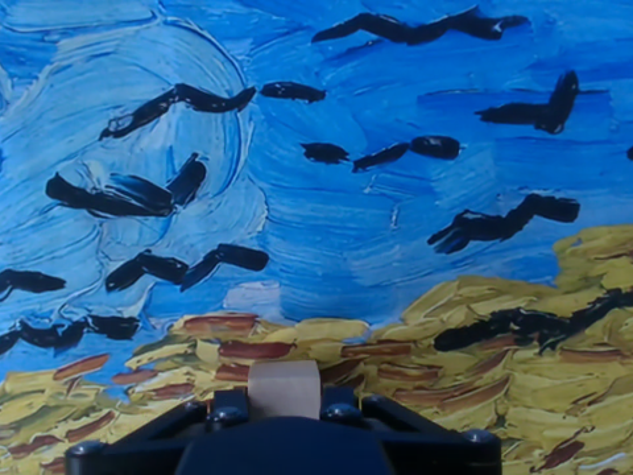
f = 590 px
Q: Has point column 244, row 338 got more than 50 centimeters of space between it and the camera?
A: no
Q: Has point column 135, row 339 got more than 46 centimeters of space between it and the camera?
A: no
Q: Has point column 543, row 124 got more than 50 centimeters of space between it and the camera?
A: no
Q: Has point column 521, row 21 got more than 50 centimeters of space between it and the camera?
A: no
